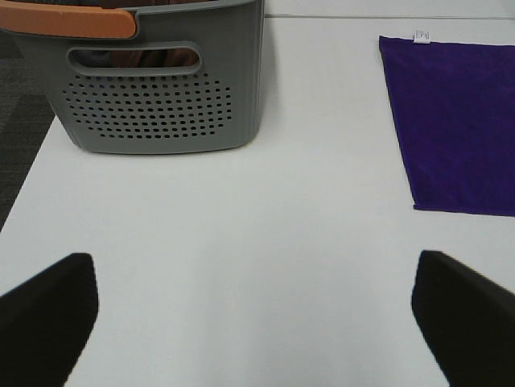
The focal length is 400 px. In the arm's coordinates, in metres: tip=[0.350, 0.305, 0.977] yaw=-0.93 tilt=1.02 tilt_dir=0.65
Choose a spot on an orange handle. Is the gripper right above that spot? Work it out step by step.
Orange handle: at (68, 21)
Where the gripper would land: below the picture
Offset right in the picture ≈ -0.154 m
Offset up in the picture ≈ 0.253 m
Picture right, in the arm's axes = (cos(yaw), sin(yaw)) = (cos(-0.93), sin(-0.93)) = (0.598, -0.802)
Picture up, in the arm's axes = (-sin(yaw), cos(yaw)) = (0.802, 0.598)
Move = offset right × picture right + offset up × picture up = -0.154 × (0.598, -0.802) + 0.253 × (0.802, 0.598) = (0.111, 0.275) m
Goal = tip + move = (0.350, 0.305) + (0.111, 0.275) = (0.461, 0.580) m
Distance to move = √(0.111² + 0.275²) = 0.297 m
Lined up (within 0.02 m)? 0.297 ≥ 0.02, so no
